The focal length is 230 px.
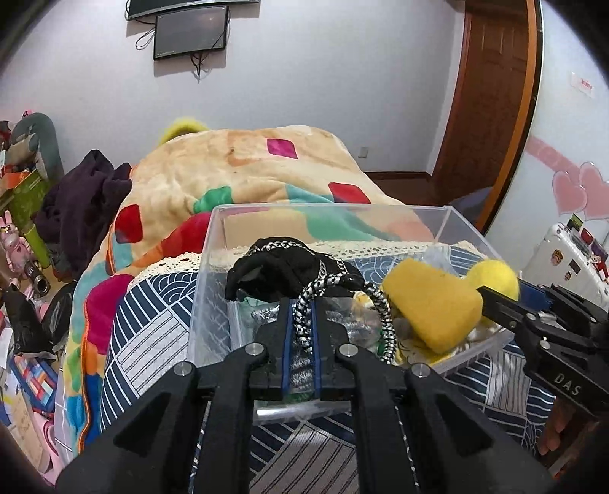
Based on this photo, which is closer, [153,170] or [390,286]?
[390,286]

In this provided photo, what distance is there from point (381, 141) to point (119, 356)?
1.964 m

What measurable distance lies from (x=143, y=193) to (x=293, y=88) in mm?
1160

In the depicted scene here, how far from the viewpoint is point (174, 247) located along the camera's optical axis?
35.6 centimetres

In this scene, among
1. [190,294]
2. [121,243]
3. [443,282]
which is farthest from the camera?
[121,243]

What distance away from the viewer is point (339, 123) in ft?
4.785

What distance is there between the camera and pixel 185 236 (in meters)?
0.354

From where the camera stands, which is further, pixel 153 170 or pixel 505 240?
pixel 505 240

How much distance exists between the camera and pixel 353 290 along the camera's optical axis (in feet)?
0.443

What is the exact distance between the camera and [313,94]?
1.256m

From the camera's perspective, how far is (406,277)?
13.5 centimetres

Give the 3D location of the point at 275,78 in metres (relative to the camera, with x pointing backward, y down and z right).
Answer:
(-1.110, -0.979, -0.172)

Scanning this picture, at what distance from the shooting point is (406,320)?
0.399ft

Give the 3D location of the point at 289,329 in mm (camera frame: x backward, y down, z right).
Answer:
(-90, 34, -6)

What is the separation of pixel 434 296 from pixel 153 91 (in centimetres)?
146.9

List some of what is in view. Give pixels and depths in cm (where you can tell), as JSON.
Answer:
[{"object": "black-and-white cord", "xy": [308, 304]}, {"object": "blue patterned cover", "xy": [152, 304], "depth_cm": 18.3}, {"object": "black pouch", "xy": [274, 266], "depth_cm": 14.2}]

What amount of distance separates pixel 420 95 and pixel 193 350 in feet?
7.076

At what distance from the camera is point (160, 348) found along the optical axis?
150 millimetres
